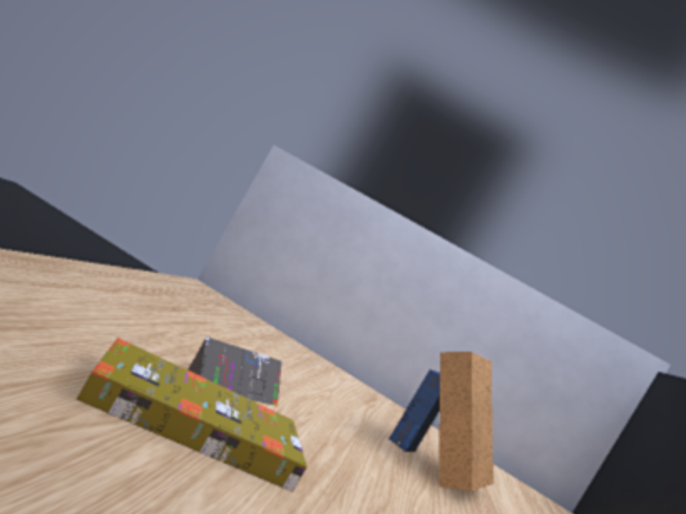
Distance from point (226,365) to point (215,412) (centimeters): 14.7 centimeters
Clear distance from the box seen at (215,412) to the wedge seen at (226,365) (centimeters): 4.2 centimeters
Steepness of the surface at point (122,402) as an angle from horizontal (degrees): 90°
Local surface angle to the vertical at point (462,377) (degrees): 1°
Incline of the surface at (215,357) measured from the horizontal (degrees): 53°
